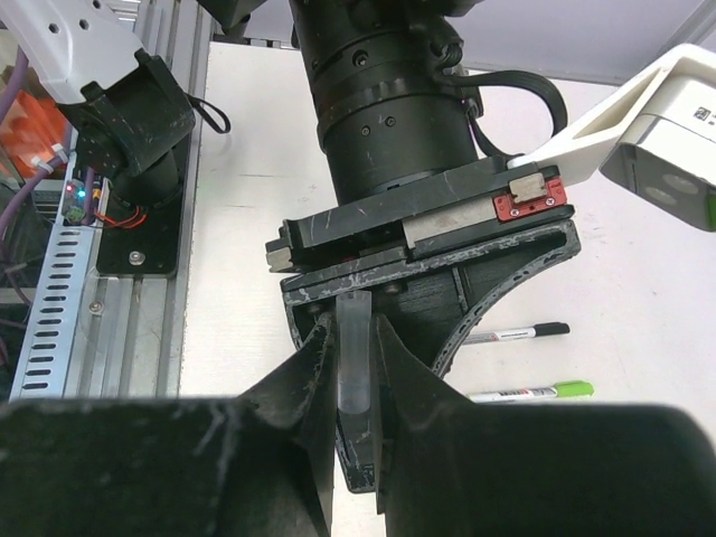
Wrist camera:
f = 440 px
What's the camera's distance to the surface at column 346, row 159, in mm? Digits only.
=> 157
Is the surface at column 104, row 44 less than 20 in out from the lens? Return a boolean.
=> true
